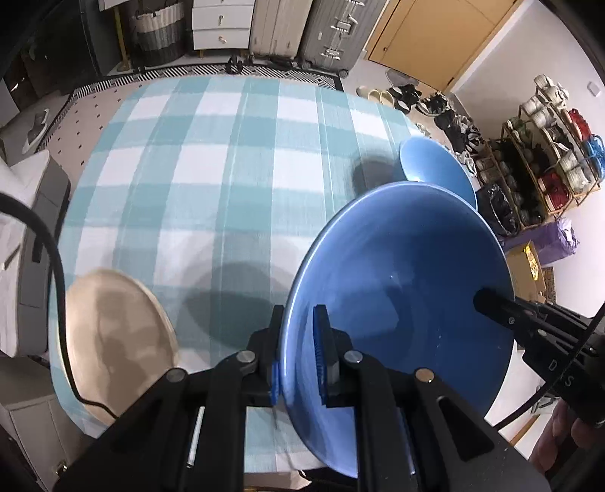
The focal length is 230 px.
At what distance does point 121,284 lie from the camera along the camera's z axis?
208 millimetres

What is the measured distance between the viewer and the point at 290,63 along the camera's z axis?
3.429 feet

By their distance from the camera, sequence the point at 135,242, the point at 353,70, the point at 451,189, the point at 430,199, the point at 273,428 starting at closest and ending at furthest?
1. the point at 430,199
2. the point at 273,428
3. the point at 135,242
4. the point at 451,189
5. the point at 353,70

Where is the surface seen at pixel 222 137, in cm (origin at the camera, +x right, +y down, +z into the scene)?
(-12.3, -17.9, 32.2)

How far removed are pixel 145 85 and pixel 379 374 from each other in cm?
60.3

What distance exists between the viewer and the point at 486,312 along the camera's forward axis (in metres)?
0.121

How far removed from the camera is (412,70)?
1.376 meters

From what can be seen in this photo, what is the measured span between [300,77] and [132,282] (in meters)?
1.347

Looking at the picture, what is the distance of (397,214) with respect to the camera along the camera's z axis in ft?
0.435

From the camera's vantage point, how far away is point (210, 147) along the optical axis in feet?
1.026

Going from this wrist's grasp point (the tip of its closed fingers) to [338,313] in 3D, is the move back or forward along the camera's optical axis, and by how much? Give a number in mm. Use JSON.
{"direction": "forward", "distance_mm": 24}

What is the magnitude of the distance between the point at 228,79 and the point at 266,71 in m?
0.932

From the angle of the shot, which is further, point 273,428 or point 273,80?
point 273,80

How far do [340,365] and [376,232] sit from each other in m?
0.093

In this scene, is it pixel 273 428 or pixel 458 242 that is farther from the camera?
pixel 273 428

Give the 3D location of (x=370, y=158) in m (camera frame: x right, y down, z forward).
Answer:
(0.125, -0.164, 0.376)

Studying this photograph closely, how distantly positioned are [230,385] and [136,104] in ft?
1.689

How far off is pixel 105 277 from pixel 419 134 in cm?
64.7

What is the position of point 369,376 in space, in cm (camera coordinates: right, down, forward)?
(2.2, 4.0, 6.5)

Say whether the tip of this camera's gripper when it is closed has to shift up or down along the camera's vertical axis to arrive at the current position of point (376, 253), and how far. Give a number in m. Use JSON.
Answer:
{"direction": "up", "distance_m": 0.033}

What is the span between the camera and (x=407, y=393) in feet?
0.203

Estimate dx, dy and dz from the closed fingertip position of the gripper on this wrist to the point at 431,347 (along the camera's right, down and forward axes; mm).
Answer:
(107, 43, 25)

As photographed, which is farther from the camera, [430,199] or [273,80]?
[273,80]

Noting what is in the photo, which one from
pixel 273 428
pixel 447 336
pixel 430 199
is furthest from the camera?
pixel 273 428

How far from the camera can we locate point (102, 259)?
0.758 feet

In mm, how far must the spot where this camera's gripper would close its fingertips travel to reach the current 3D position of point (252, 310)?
149

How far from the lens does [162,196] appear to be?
275mm
